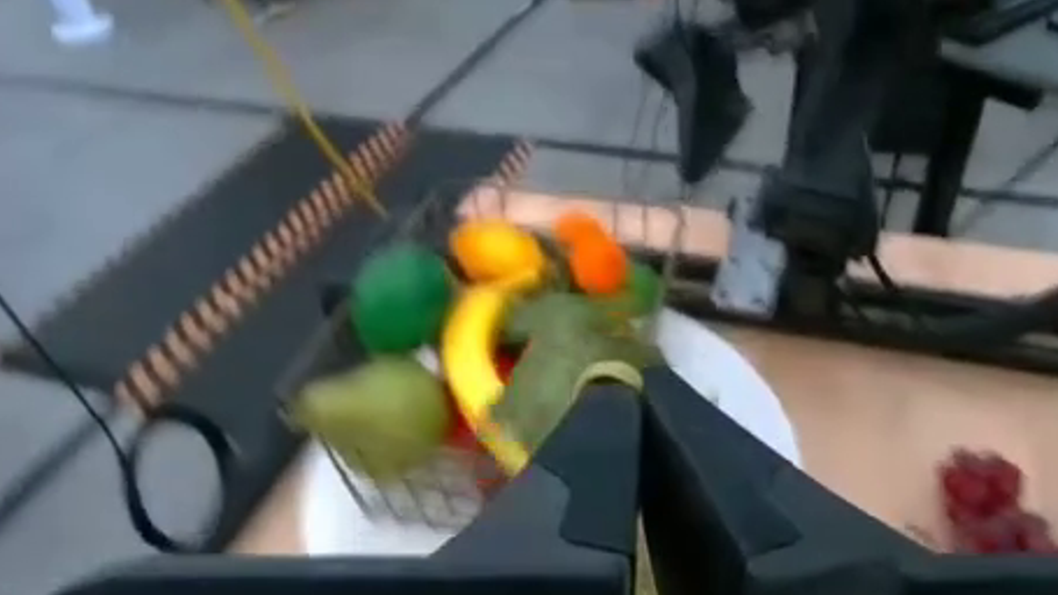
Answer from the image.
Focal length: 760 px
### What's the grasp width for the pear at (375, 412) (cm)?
I'd say 7.8 centimeters.

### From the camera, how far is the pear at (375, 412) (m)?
Close to 0.469 meters.

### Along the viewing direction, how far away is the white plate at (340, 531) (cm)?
I'd say 52.8 centimeters.

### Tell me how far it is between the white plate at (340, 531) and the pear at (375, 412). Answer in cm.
11.9 centimeters or so.

